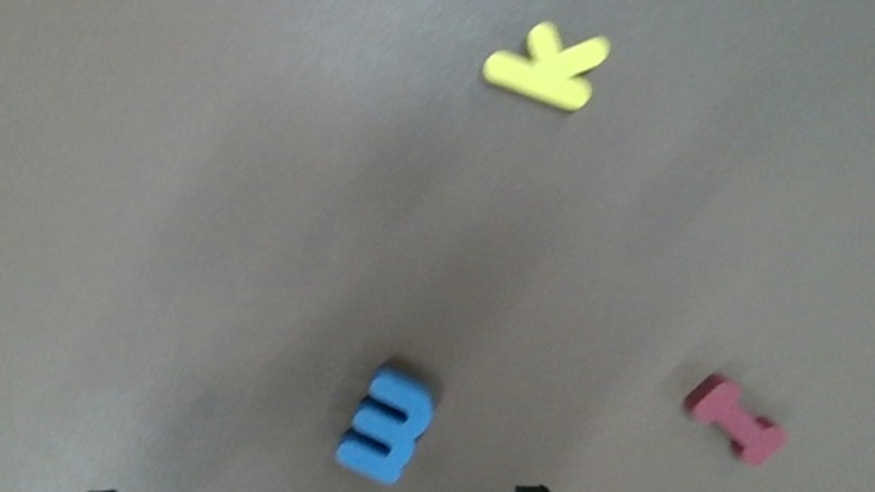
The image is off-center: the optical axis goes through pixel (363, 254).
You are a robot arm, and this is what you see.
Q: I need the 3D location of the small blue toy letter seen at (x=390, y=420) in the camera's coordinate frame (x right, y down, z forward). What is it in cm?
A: (1.0, 5.7, 22.8)
